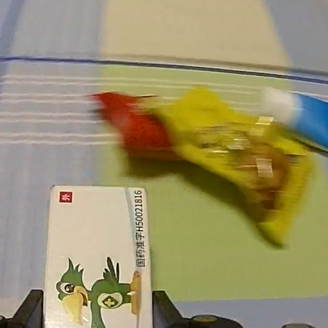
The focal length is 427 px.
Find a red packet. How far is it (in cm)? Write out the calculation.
Position in the image: (130, 119)
Endpoints: (119, 137), (152, 115)
Span in pixels = √((152 − 119)² + (137 − 115)²) = 40 px
Actual span ≈ 2.2 cm
Distance = focal length × actual span ÷ span in pixels = 427 × 2.2 ÷ 40 = 23.5 cm
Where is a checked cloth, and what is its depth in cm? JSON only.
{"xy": [6, 4], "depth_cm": 32.2}
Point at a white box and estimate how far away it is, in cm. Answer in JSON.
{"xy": [96, 292], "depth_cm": 14.4}
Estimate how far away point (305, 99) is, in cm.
25.4
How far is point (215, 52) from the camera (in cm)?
30.3
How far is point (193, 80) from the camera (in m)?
0.287
